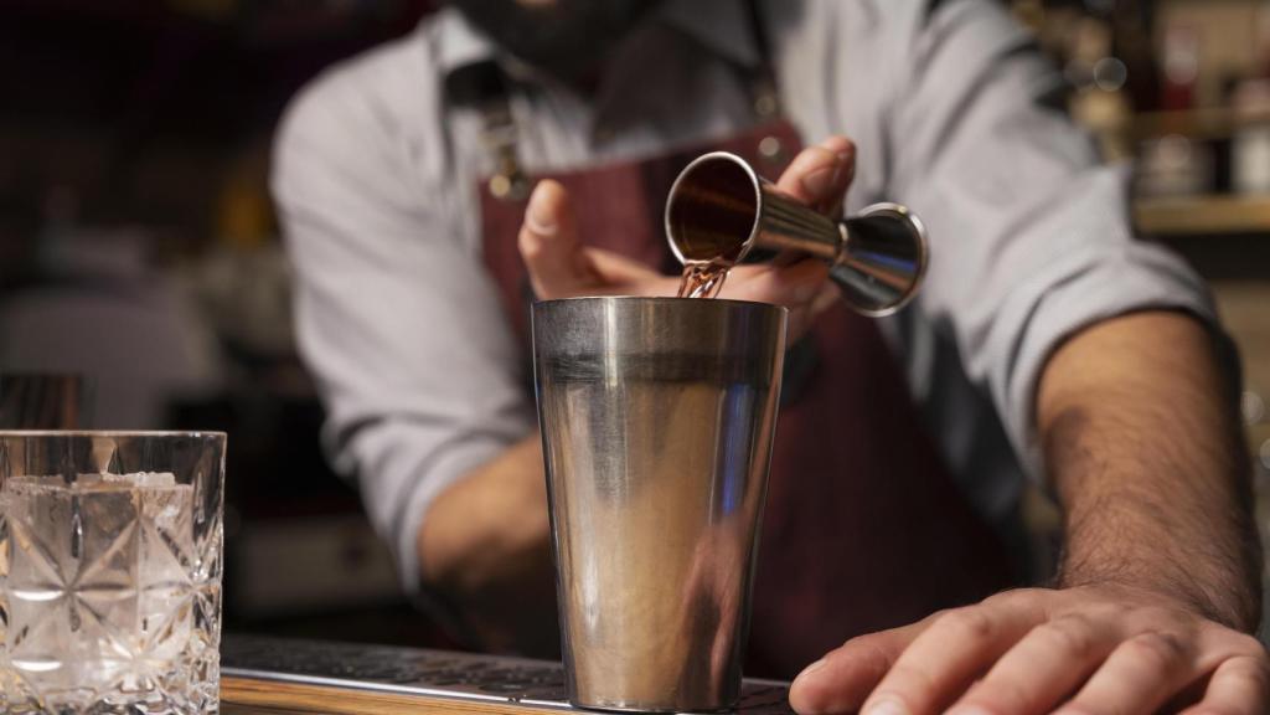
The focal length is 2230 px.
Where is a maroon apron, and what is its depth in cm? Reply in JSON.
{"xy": [827, 426], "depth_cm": 134.1}
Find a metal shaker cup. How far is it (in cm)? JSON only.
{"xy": [654, 489], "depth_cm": 79.8}
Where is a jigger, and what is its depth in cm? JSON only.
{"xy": [785, 225], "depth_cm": 88.4}
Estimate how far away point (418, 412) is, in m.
1.385
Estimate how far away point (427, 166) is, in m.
1.428
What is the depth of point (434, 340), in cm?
139.9
